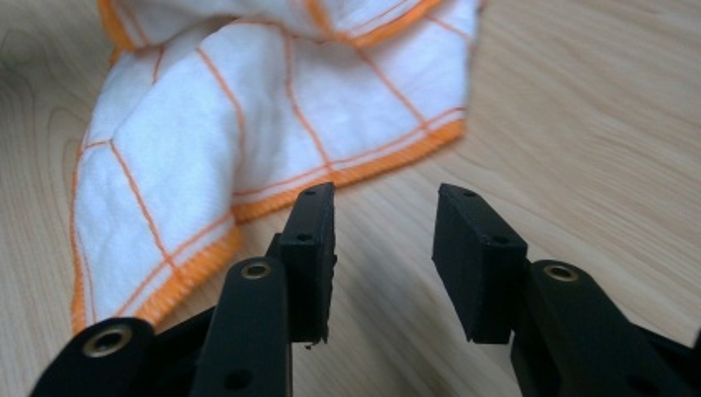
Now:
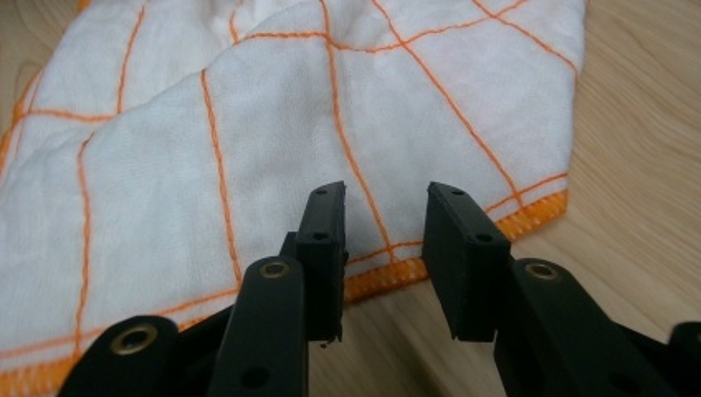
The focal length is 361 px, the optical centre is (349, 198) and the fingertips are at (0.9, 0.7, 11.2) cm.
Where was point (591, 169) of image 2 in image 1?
[537, 161]
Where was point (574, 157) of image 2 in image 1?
[518, 150]
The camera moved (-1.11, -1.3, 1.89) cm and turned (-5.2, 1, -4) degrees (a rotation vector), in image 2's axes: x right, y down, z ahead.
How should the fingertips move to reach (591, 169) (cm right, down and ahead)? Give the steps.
Match in image 1: (537, 161)
Lens distortion: small
With the camera's turn undone = (537, 161) rotated by (5.2, -1, 4) degrees = (534, 141)
Disparity in x = 534 - 591 = -57 px
Pixels from centre = 534 - 349 = 185 px
Depth = (focal length * move right - pixels from centre * move ahead) / disparity = (361 * (-1.11) - 185 * 1.89) / (-57) = (-400.71 - 349.65) / (-57) = -750.36 / (-57) = 13.2 cm
Right of the camera ≈ 9.0 cm
Down from the camera ≈ -1.1 cm
Offset = (right, down, depth) - fingertips = (9.0, -1.1, 13.2) - (0.9, 0.7, 11.2) = (8.1, -1.8, 2.0) cm
Is that point where the fingertips would close? no
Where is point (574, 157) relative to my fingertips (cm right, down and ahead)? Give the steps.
Match in image 1: (518, 150)
Lens distortion: small
With the camera's turn undone = (518, 150) rotated by (5.2, -1, 4) degrees = (517, 129)
Disparity in x = 517 - 574 = -57 px
Pixels from centre = 517 - 349 = 168 px
Depth = (focal length * move right - pixels from centre * move ahead) / disparity = (361 * (-1.11) - 168 * 1.89) / (-57) = (-400.71 - 317.52) / (-57) = -718.23 / (-57) = 12.6 cm
Right of the camera = (x - centre x) * depth / focal length = (574 - 349) * 12.6 / 361 = 7.9 cm
Down from the camera = (y - centre y) * depth / focal length = (157 - 198) * 12.6 / 361 = -1.4 cm
Offset = (right, down, depth) - fingertips = (7.9, -1.4, 12.6) - (0.9, 0.7, 11.2) = (7.0, -2.1, 1.4) cm
Is that point where the fingertips would close? no
